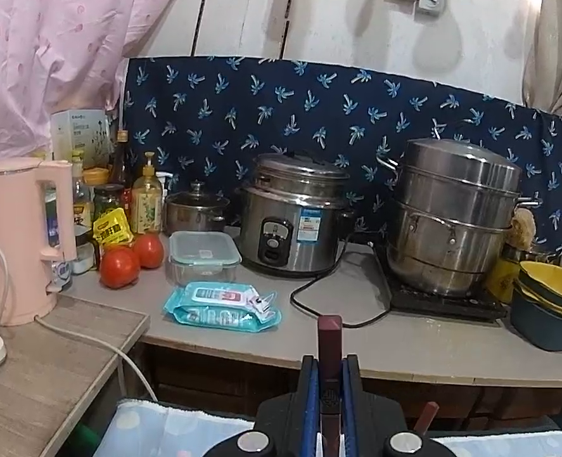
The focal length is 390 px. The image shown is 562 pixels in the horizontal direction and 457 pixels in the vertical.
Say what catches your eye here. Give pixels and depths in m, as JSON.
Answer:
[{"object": "wipes pack", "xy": [222, 303], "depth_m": 0.656}, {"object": "pale blue spotted cloth", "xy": [177, 424], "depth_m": 0.432}, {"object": "steel steamer pot", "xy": [456, 215], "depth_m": 0.734}, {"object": "pink kettle", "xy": [19, 240], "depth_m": 0.492}, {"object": "rice cooker", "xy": [294, 215], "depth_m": 0.844}, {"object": "dark maroon chopstick", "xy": [329, 341], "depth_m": 0.109}]

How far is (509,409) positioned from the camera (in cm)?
71.2

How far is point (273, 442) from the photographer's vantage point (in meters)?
0.074

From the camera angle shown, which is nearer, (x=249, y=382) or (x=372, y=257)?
(x=249, y=382)

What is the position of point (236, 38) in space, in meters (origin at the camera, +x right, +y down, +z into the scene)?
(-0.154, -0.601, 1.132)

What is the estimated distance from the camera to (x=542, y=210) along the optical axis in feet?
3.163

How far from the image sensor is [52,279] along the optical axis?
579 millimetres

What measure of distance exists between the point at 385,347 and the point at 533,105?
98.5cm

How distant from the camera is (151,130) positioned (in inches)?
45.12

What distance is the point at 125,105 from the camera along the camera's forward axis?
1120 mm

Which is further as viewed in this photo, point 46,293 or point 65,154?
point 65,154

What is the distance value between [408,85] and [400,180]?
1.175 ft

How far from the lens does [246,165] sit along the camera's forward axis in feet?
3.734

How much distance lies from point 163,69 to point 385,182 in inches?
29.46

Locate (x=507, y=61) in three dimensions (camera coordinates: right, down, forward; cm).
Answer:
(73.0, -58.2, 106.1)

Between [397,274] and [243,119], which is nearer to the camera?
[397,274]

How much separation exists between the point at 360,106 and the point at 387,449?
1.066 m

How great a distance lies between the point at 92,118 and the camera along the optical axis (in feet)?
3.333
